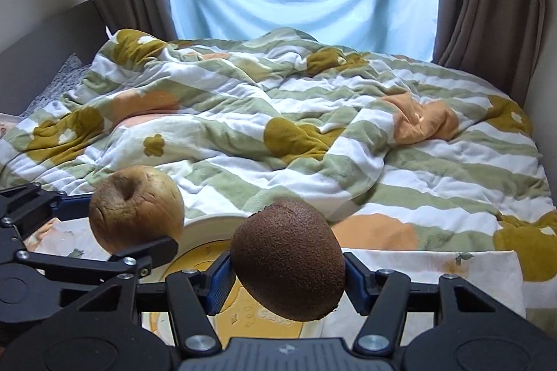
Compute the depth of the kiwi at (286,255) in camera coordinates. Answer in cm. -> 10.8 centimetres.
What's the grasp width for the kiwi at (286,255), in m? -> 0.043 metres.
